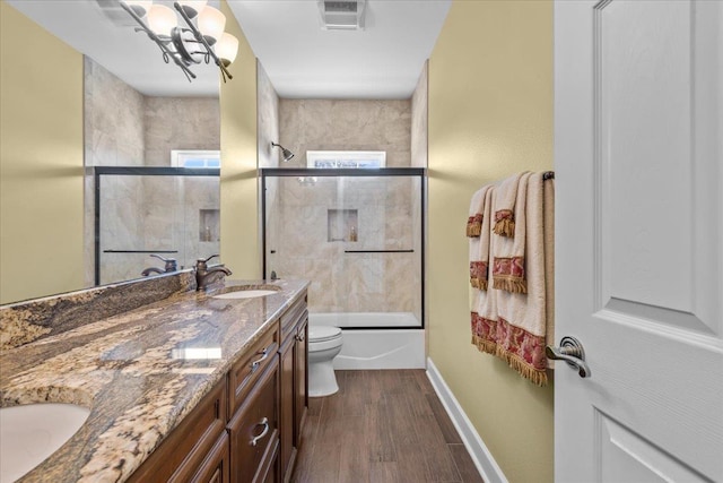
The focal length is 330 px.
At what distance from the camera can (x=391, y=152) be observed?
3650mm

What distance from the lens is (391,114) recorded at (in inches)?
142

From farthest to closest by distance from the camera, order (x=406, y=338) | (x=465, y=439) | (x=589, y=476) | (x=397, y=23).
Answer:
(x=406, y=338) → (x=397, y=23) → (x=465, y=439) → (x=589, y=476)

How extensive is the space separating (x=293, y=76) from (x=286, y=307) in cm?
254

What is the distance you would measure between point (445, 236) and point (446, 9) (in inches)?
60.1

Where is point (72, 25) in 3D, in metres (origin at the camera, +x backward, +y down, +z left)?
(-1.00, -0.66, 0.88)

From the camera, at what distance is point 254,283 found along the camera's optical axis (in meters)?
1.97

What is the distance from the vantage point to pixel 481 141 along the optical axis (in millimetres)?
1659

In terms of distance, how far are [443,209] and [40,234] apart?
2150 mm

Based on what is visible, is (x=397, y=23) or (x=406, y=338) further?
(x=406, y=338)

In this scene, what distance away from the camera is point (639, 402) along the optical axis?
1.83 ft

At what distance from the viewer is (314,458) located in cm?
174

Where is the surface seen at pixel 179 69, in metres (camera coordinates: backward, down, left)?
(-1.58, -0.83, 0.88)

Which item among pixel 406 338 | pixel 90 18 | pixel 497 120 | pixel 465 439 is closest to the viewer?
pixel 90 18

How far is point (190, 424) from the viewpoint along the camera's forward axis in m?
0.61

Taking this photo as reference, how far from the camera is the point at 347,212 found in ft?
11.5

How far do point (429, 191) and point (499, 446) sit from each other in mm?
1974

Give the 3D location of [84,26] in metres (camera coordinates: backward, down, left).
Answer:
(-1.04, -0.68, 0.88)

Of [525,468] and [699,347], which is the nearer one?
[699,347]

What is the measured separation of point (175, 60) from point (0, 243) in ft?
3.72

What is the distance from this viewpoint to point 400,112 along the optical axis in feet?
11.8

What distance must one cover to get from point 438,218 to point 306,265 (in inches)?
63.2

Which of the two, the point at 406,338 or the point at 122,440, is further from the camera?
the point at 406,338
